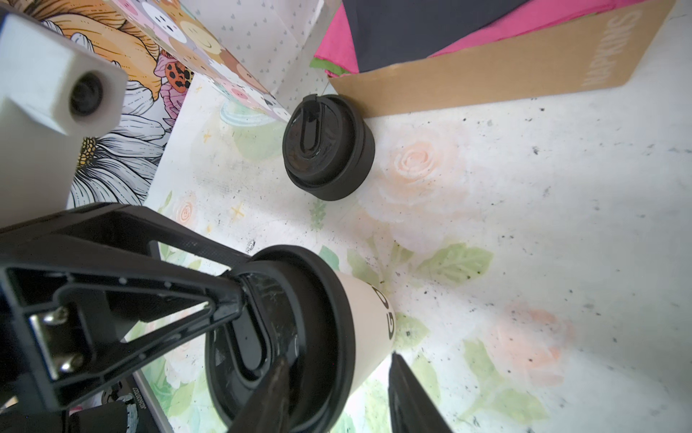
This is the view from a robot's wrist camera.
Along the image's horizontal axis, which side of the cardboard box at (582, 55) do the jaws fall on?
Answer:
left
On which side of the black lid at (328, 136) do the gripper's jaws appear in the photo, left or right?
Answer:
right
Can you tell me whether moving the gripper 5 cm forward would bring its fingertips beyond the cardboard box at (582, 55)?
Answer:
no
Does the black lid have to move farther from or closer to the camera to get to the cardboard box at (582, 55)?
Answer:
closer
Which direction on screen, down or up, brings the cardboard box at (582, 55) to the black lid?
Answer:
down
